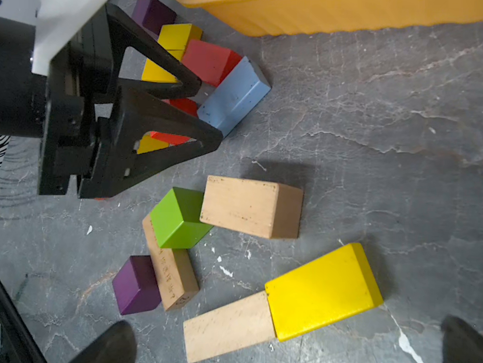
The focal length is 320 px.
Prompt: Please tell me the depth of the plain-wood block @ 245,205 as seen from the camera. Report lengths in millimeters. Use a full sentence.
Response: Seen from the camera, the plain-wood block @ 245,205 lies at a depth of 188 mm.

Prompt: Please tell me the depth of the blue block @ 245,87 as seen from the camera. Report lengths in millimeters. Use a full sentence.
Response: Seen from the camera, the blue block @ 245,87 lies at a depth of 230 mm.

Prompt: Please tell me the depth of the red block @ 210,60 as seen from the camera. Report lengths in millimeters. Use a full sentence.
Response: Seen from the camera, the red block @ 210,60 lies at a depth of 260 mm.

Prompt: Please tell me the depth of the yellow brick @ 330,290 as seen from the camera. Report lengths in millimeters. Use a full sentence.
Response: Seen from the camera, the yellow brick @ 330,290 lies at a depth of 164 mm.

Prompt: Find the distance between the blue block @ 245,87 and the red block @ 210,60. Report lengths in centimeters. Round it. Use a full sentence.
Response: distance from the blue block @ 245,87 to the red block @ 210,60 is roughly 5 cm

